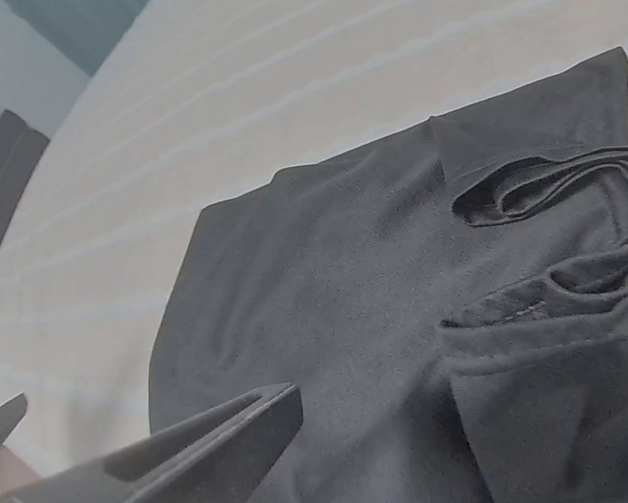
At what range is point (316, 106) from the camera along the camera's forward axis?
0.946 feet

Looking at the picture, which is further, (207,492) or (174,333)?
(174,333)

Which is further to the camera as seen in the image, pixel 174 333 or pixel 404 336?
pixel 174 333

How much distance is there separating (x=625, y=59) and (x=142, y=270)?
390 mm

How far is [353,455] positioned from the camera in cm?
14.8

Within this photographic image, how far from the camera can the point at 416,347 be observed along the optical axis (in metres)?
0.15

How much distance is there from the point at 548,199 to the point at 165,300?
27.5cm

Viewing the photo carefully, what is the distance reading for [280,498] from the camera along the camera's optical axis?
161 mm

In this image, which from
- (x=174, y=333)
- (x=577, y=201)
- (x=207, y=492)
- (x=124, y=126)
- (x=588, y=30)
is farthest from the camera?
(x=124, y=126)

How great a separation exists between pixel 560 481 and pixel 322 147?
232mm

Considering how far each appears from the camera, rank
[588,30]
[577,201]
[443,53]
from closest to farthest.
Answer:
[577,201]
[588,30]
[443,53]

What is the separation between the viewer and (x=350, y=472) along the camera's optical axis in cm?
14.6

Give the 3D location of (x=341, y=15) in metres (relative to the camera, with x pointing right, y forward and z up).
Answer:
(0.013, 0.335, 0.223)

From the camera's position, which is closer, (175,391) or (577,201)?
(577,201)

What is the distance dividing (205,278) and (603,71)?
268 millimetres

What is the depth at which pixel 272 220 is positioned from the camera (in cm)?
24.3

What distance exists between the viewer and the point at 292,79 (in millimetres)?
329

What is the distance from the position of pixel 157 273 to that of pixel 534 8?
352 millimetres

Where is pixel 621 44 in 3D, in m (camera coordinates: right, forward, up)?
(0.168, 0.150, 0.119)

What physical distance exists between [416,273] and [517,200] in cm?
5.5

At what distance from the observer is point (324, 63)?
0.31 metres

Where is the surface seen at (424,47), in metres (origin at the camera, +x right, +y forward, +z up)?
(0.071, 0.246, 0.147)

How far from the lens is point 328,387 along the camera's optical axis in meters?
0.17
